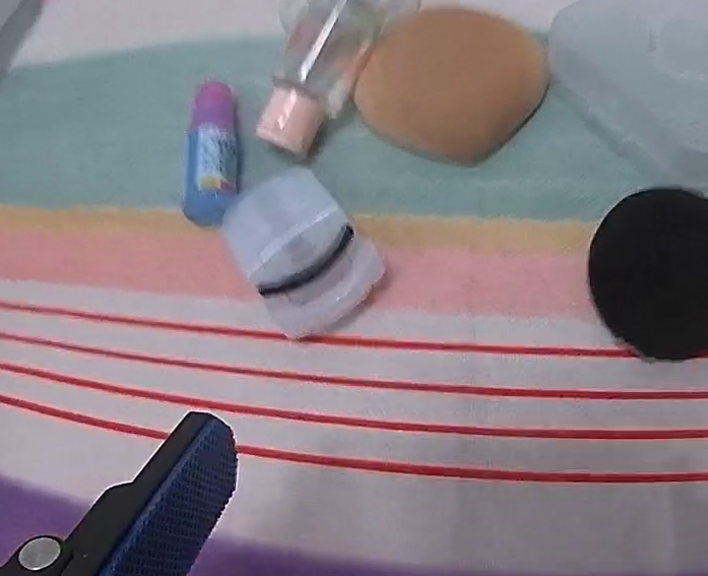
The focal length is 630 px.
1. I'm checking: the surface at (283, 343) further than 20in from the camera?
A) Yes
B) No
B
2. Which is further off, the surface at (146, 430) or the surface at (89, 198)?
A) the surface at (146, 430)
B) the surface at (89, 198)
B
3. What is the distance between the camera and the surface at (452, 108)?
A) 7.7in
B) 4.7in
A
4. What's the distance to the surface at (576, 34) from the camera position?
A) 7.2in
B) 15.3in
A
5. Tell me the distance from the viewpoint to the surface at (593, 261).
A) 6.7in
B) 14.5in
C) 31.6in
A
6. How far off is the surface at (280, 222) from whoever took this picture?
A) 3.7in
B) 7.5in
B
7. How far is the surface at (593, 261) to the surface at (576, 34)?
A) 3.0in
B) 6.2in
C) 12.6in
A
